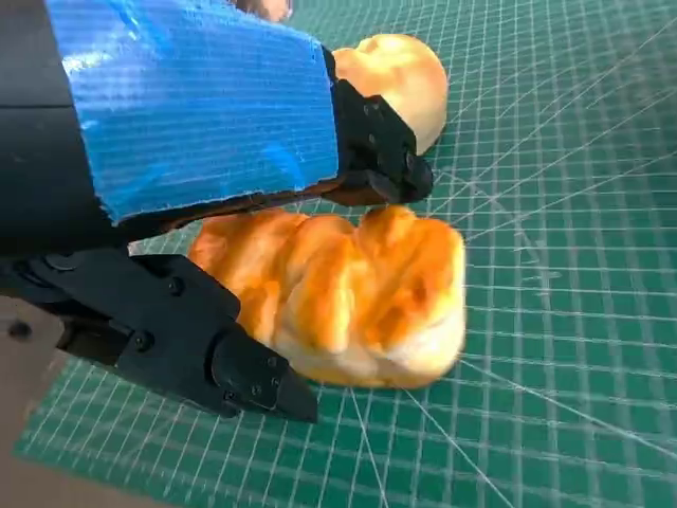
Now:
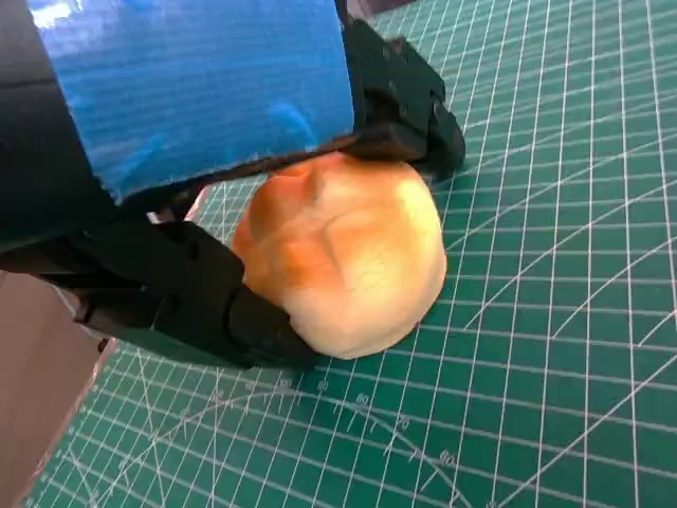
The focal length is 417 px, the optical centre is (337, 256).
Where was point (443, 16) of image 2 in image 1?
out of view
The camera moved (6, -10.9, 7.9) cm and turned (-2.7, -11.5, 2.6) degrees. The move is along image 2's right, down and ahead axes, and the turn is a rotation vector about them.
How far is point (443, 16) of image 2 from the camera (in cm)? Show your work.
Match in image 1: out of view, so can't triangulate
Estimated depth: about 23.9 cm
